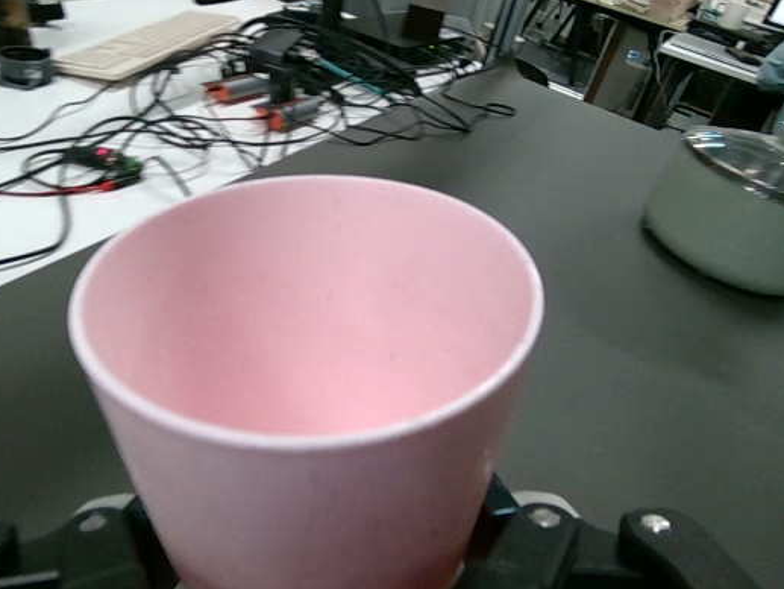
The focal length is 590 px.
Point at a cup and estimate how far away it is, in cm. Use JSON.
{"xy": [307, 374], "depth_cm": 15.2}
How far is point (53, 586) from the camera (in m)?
0.087
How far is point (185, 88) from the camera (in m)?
0.929
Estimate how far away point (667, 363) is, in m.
0.611
